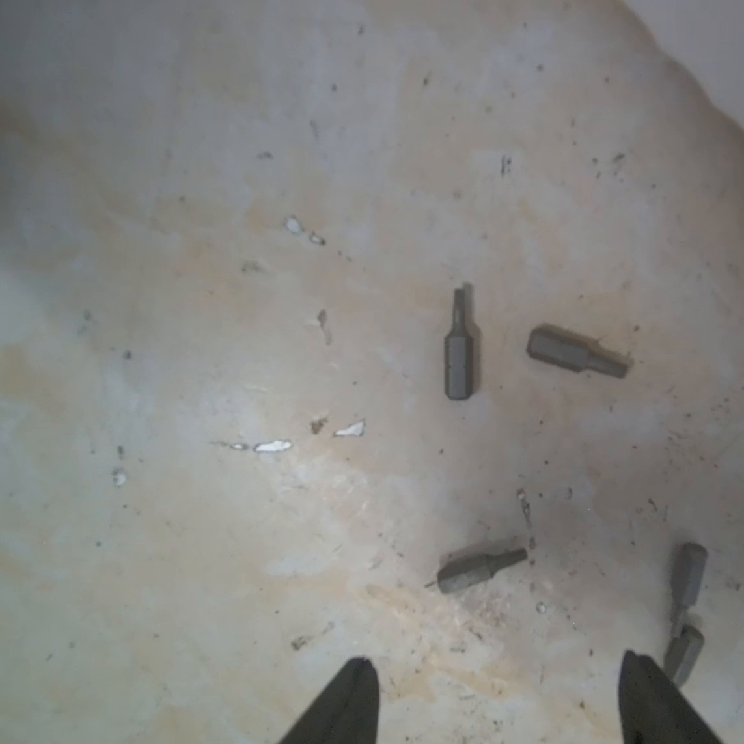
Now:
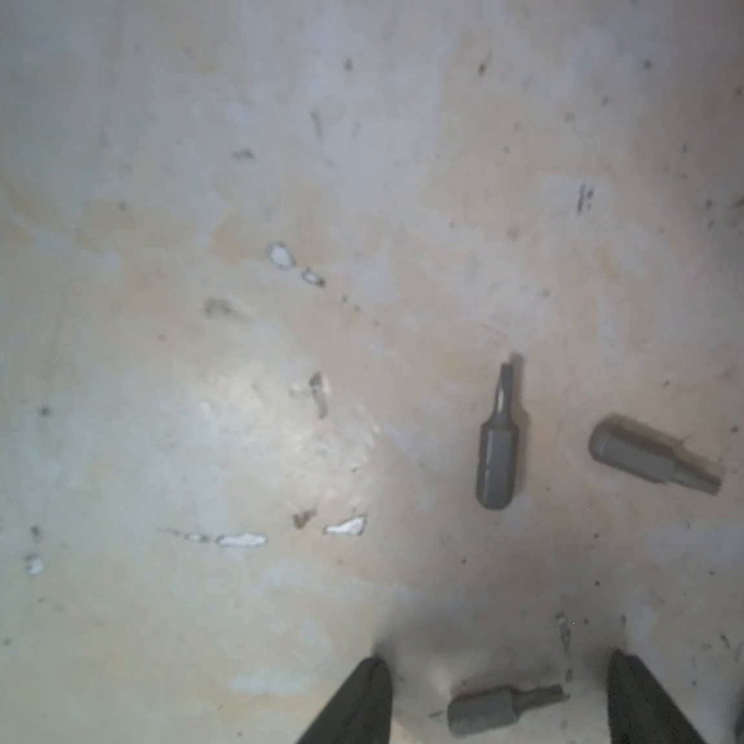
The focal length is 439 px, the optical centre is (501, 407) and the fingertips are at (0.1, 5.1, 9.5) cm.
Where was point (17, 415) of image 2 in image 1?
[108, 360]
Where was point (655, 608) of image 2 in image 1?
[593, 480]
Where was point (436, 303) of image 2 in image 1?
[405, 250]
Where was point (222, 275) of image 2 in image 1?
[252, 243]
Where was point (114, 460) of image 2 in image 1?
[178, 389]
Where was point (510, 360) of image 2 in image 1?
[462, 287]
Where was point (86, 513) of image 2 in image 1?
[157, 433]
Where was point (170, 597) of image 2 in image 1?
[220, 497]
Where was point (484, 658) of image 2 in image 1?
[464, 533]
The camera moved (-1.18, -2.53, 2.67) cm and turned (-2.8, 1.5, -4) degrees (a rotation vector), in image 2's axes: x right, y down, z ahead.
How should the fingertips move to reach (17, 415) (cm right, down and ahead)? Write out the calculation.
In image 1: (108, 360)
Lens distortion: small
With the camera's turn undone = (108, 360) rotated by (2.8, -1.5, 4) degrees = (89, 308)
Parallax in y = 308 - 415 = -107 px
Pixels from centre = 308 - 407 = -99 px
Depth = (focal length * move down - pixels from centre * move ahead) / parallax = (439 * (-2.53) - (-99) * 2.67) / (-107) = (-1110.67 - (-264.33)) / (-107) = -846.34 / (-107) = 7.9 cm
Right of the camera = (x - centre x) * depth / focal length = (17 - 501) * 7.9 / 439 = -8.7 cm
Down from the camera = (y - centre y) * depth / focal length = (415 - 407) * 7.9 / 439 = 0.1 cm
Offset = (right, down, depth) - fingertips = (-8.7, 0.1, 7.9) - (0.1, 5.1, 9.5) = (-8.8, -5.0, -1.6) cm
Between the fingers? no
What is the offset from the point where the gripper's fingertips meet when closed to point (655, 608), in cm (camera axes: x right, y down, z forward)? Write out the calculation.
In image 1: (593, 480)
Lens distortion: small
With the camera's turn undone = (593, 480) rotated by (2.8, -1.5, 4) degrees = (576, 464)
Parallax in y = 464 - 608 = -144 px
Pixels from centre = 464 - 407 = 57 px
Depth = (focal length * move down - pixels from centre * move ahead) / parallax = (439 * (-2.53) - 57 * 2.67) / (-144) = (-1110.67 - 152.19) / (-144) = -1262.86 / (-144) = 8.8 cm
Right of the camera ~ 3.1 cm
Down from the camera ~ 3.7 cm
Offset = (right, down, depth) - fingertips = (3.1, 3.7, 8.8) - (0.1, 5.1, 9.5) = (3.0, -1.4, -0.7) cm
Between the fingers? maybe
